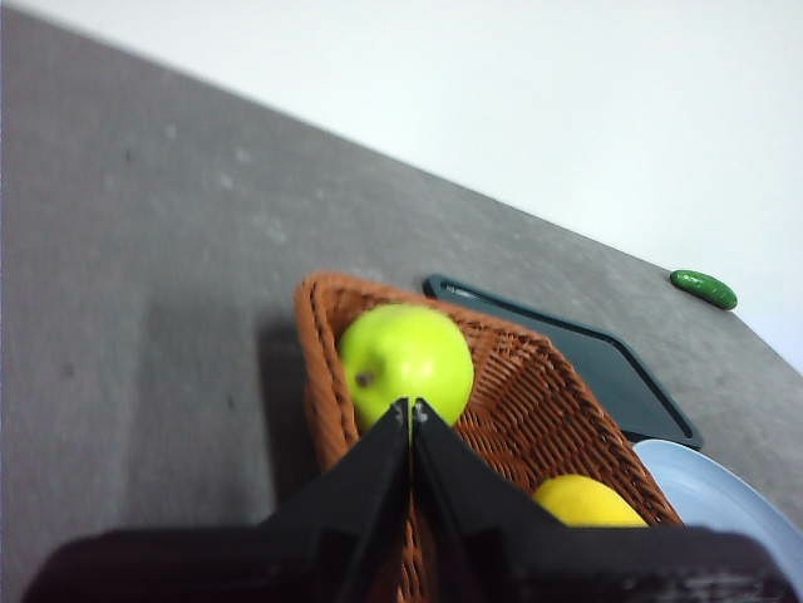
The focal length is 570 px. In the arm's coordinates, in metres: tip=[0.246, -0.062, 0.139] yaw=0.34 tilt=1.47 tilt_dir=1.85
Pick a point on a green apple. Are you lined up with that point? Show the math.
Green apple: at (399, 351)
Where the gripper would land if lowered straight down: below the image
Offset right in the image: about 0.022 m
Offset up in the image: about 0.117 m
Image right, in the arm's axes = (cos(yaw), sin(yaw)) = (cos(0.34), sin(0.34)) = (0.943, 0.333)
Image up, in the arm's axes = (-sin(yaw), cos(yaw)) = (-0.333, 0.943)
Move = offset right * image right + offset up * image up = 0.022 * (0.943, 0.333) + 0.117 * (-0.333, 0.943) = (-0.018, 0.118) m
Goal = tip + move = (0.246, -0.062) + (-0.018, 0.118) = (0.228, 0.056) m
Length of the move = sqrt((-0.018)^2 + 0.118^2) = 0.119 m
Lined up (within 0.02 m)? 0.119 >= 0.02, so no
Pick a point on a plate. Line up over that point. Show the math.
Plate: at (707, 495)
Where the gripper would land if lowered straight down: below the image
Offset right in the image: about 0.335 m
Offset up in the image: about 0.230 m
Image right, in the arm's axes = (cos(yaw), sin(yaw)) = (cos(0.34), sin(0.34)) = (0.943, 0.333)
Image up, in the arm's axes = (-sin(yaw), cos(yaw)) = (-0.333, 0.943)
Move = offset right * image right + offset up * image up = 0.335 * (0.943, 0.333) + 0.230 * (-0.333, 0.943) = (0.239, 0.328) m
Goal = tip + move = (0.246, -0.062) + (0.239, 0.328) = (0.485, 0.266) m
Length of the move = sqrt(0.239^2 + 0.328^2) = 0.406 m
Lined up before moving (within 0.02 m)? 0.406 >= 0.02, so no
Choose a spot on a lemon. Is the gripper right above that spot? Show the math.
Lemon: at (581, 501)
Where the gripper would land if lowered straight down: below the image
Offset right in the image: about 0.127 m
Offset up in the image: about 0.087 m
Image right, in the arm's axes = (cos(yaw), sin(yaw)) = (cos(0.34), sin(0.34)) = (0.943, 0.333)
Image up, in the arm's axes = (-sin(yaw), cos(yaw)) = (-0.333, 0.943)
Move = offset right * image right + offset up * image up = 0.127 * (0.943, 0.333) + 0.087 * (-0.333, 0.943) = (0.091, 0.124) m
Goal = tip + move = (0.246, -0.062) + (0.091, 0.124) = (0.337, 0.062) m
Length of the move = sqrt(0.091^2 + 0.124^2) = 0.154 m
Lined up (within 0.02 m)? 0.154 >= 0.02, so no
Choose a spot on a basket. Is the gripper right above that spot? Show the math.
Basket: at (536, 423)
Where the gripper would land if lowered straight down: below the image
Offset right in the image: about 0.143 m
Offset up in the image: about 0.182 m
Image right, in the arm's axes = (cos(yaw), sin(yaw)) = (cos(0.34), sin(0.34)) = (0.943, 0.333)
Image up, in the arm's axes = (-sin(yaw), cos(yaw)) = (-0.333, 0.943)
Move = offset right * image right + offset up * image up = 0.143 * (0.943, 0.333) + 0.182 * (-0.333, 0.943) = (0.074, 0.219) m
Goal = tip + move = (0.246, -0.062) + (0.074, 0.219) = (0.320, 0.157) m
Length of the move = sqrt(0.074^2 + 0.219^2) = 0.231 m
Lined up (within 0.02 m)? 0.231 >= 0.02, so no
